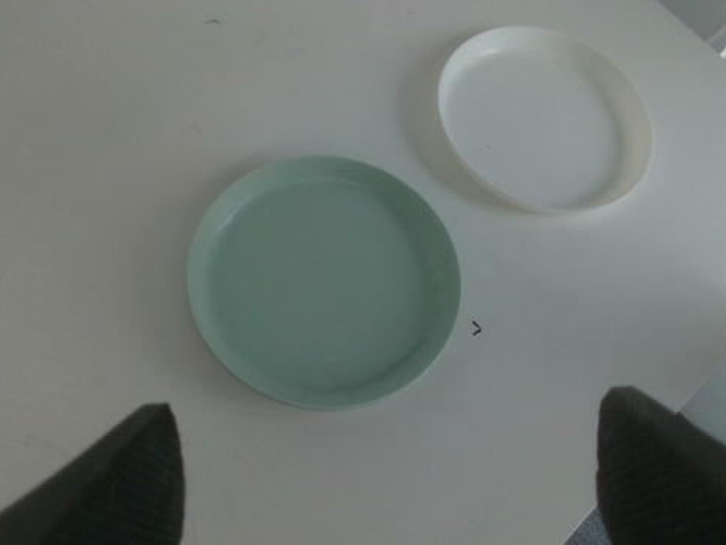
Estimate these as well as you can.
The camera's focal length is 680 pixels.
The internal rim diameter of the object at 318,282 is 186 millimeters.
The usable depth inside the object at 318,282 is 17 millimeters.
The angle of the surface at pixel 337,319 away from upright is 90 deg.
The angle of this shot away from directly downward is 30 deg.
